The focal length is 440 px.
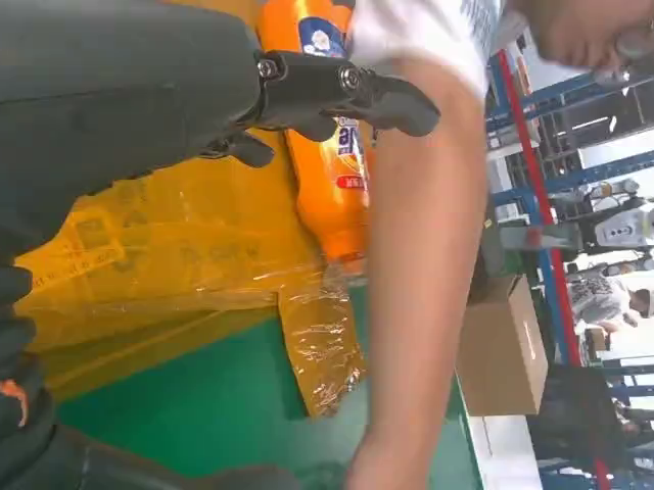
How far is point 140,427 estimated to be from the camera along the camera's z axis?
0.889 ft

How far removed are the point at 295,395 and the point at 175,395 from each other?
5.17 inches

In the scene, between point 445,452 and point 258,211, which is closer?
point 258,211

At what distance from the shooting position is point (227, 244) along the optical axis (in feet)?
1.16

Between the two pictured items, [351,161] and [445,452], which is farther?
[445,452]

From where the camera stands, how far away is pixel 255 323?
0.38 meters

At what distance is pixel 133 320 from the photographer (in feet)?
0.90

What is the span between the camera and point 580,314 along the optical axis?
2952 mm

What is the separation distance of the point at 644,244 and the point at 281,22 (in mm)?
2976

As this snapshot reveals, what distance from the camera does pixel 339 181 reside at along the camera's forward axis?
422 mm

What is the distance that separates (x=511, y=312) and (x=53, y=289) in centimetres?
69.5

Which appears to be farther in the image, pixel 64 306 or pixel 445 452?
pixel 445 452

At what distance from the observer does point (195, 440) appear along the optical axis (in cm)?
30.0

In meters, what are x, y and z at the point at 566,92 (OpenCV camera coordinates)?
(1.263, -0.806, 2.246)

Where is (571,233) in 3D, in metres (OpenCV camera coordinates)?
(0.616, -0.030, 1.072)

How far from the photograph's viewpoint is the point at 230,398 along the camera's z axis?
1.095 ft

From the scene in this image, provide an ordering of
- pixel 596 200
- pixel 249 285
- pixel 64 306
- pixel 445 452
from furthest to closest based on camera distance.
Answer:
pixel 596 200 > pixel 445 452 > pixel 249 285 > pixel 64 306

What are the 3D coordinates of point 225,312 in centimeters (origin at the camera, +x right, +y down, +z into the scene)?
(-7.9, 5.3, 34.4)

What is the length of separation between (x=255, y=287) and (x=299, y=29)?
0.25m

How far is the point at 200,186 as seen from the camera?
343mm

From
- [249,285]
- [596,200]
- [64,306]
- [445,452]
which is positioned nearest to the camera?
[64,306]

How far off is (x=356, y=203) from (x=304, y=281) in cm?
9.3

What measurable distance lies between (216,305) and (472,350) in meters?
0.58
